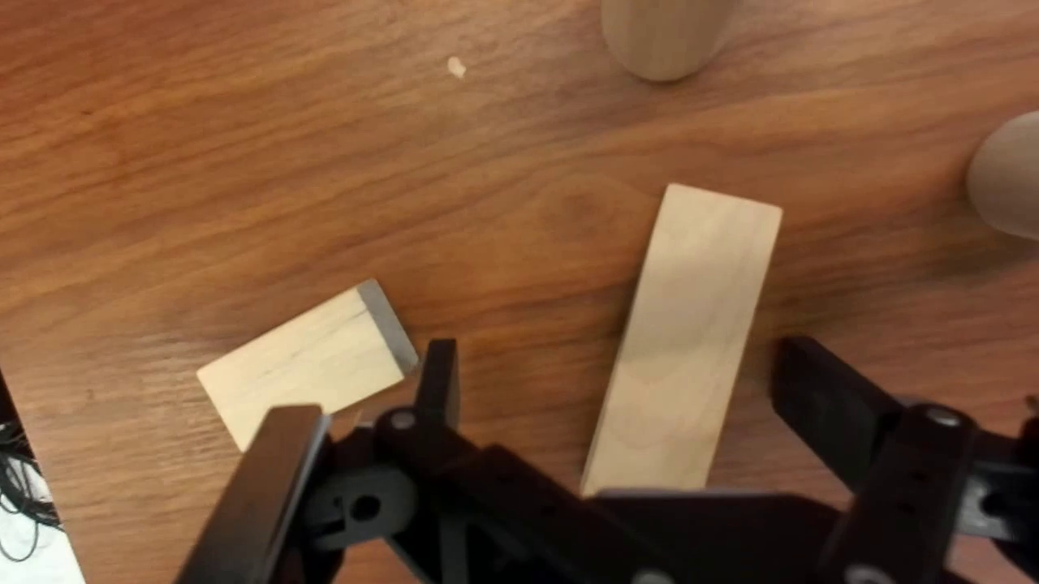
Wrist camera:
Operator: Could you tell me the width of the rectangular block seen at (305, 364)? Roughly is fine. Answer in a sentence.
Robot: Side to side, the width of the rectangular block seen at (305, 364) is about 3 cm.
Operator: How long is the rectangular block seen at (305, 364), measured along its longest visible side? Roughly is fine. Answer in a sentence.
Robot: Measured along its longest side, the rectangular block seen at (305, 364) is about 6 cm.
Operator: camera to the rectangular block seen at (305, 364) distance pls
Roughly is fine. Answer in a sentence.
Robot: The picture puts the rectangular block seen at (305, 364) at a depth of 18 cm.
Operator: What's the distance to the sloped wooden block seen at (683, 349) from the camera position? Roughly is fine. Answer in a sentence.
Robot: The distance between the camera and the sloped wooden block seen at (683, 349) comes out to 16 cm.
